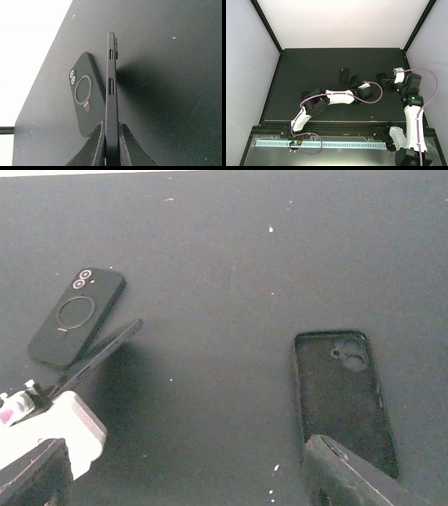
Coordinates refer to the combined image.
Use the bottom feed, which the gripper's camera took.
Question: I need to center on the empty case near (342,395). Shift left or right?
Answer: right

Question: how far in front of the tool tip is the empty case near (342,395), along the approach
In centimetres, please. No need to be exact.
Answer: 20 centimeters

